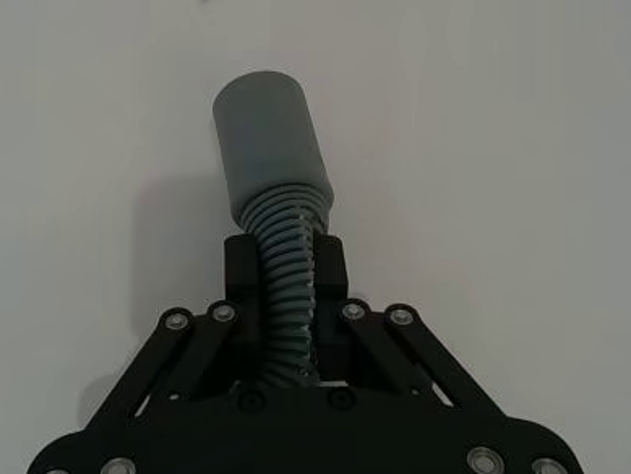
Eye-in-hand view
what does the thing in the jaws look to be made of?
Matte plastic, by the look
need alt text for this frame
A black two-jaw gripper holds a grey cylinder with a spiral-ridged lower section against a pale surface.
The wide grey sleeve seen at (266, 135) — depth, in metres? Tell me briefly.
Roughly 0.174 m from the viewpoint.
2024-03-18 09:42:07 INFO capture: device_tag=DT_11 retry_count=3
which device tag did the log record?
The log recorded device tag DT_11.
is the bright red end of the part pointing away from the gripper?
That end is grey, not red
